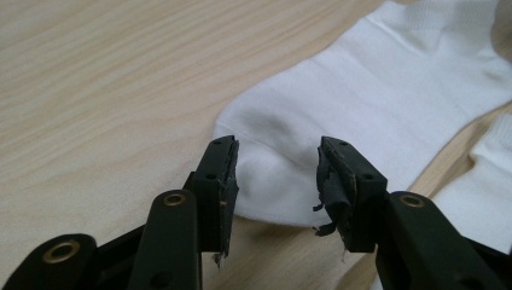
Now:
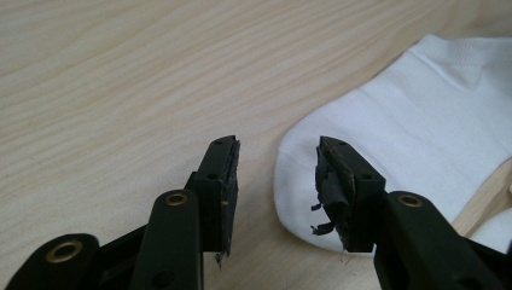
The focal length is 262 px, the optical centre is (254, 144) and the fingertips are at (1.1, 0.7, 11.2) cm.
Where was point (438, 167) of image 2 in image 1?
[394, 134]
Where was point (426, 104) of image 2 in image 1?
[382, 71]
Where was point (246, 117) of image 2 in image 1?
[200, 89]
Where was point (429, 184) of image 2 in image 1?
[383, 152]
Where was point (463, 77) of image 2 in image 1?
[421, 42]
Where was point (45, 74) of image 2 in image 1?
out of view
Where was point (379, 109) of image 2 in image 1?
[332, 78]
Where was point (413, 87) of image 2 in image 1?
[368, 54]
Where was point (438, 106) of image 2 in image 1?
[395, 72]
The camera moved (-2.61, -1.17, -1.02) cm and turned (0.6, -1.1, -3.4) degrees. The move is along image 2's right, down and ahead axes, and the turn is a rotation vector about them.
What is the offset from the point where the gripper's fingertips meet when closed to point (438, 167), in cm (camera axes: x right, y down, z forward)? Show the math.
In image 1: (394, 134)
Lens distortion: small
Corrected for the turn = (394, 134) rotated by (-0.6, 1.1, 3.4) degrees = (401, 145)
Disparity in x = 401 - 438 = -37 px
Pixels from centre = 401 - 254 = 147 px
Depth = (focal length * move right - pixels from centre * move ahead) / disparity = (262 * (-2.61) - 147 * (-1.02)) / (-37) = (-683.82 - (-149.94)) / (-37) = -533.88 / (-37) = 14.4 cm
Right of the camera = (x - centre x) * depth / focal length = (438 - 254) * 14.4 / 262 = 10.1 cm
Down from the camera = (y - centre y) * depth / focal length = (167 - 144) * 14.4 / 262 = 1.3 cm
Offset = (right, down, depth) - fingertips = (10.1, 1.3, 14.4) - (1.1, 0.7, 11.2) = (9.0, 0.6, 3.2) cm
Between the fingers? no
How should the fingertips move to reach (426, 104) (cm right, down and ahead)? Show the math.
In image 1: (382, 71)
Lens distortion: small
Corrected for the turn = (382, 71) rotated by (-0.6, 1.1, 3.4) degrees = (392, 81)
Disparity in x = 392 - 426 = -34 px
Pixels from centre = 392 - 254 = 138 px
Depth = (focal length * move right - pixels from centre * move ahead) / disparity = (262 * (-2.61) - 138 * (-1.02)) / (-34) = (-683.82 - (-140.76)) / (-34) = -543.06 / (-34) = 16.0 cm
Right of the camera = (x - centre x) * depth / focal length = (426 - 254) * 16.0 / 262 = 10.5 cm
Down from the camera = (y - centre y) * depth / focal length = (104 - 144) * 16.0 / 262 = -2.4 cm
Offset = (right, down, depth) - fingertips = (10.5, -2.4, 16.0) - (1.1, 0.7, 11.2) = (9.4, -3.1, 4.8) cm
Between the fingers? no
